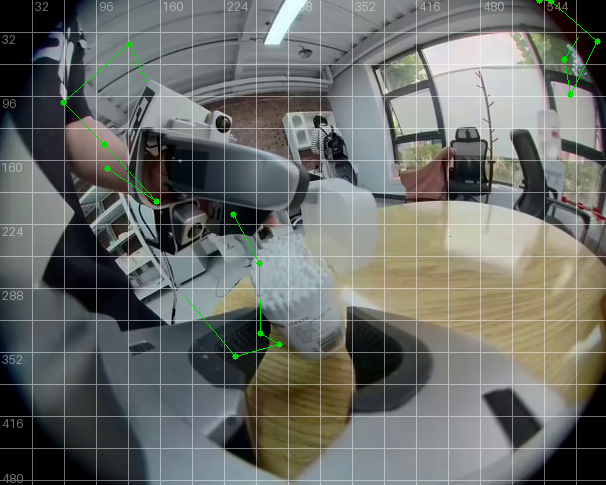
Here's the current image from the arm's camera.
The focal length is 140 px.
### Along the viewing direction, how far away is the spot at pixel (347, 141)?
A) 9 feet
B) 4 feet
A

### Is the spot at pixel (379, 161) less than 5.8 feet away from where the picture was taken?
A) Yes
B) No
B

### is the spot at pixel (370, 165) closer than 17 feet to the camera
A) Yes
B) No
A

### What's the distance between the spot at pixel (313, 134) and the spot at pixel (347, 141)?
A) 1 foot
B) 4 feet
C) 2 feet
B

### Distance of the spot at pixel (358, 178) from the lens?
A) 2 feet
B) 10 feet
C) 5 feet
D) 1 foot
B

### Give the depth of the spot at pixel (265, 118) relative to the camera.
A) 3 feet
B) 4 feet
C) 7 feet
C

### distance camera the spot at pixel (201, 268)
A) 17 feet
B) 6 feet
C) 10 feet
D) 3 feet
B

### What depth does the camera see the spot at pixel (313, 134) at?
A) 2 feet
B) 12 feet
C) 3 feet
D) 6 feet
D

